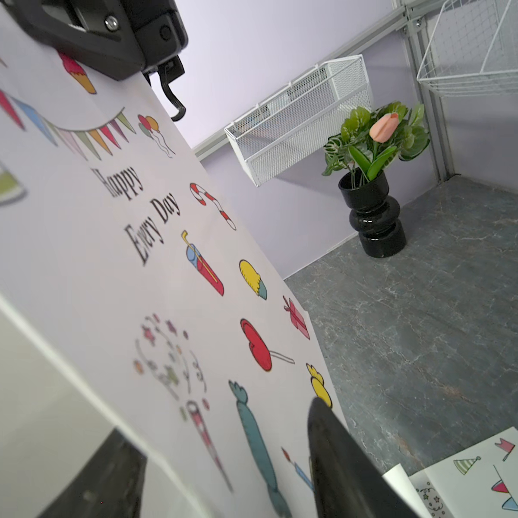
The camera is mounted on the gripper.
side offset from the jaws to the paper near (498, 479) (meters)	right: 0.299
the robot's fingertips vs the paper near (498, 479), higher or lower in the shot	higher
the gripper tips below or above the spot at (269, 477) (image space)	above
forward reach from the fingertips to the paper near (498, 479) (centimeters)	12.2
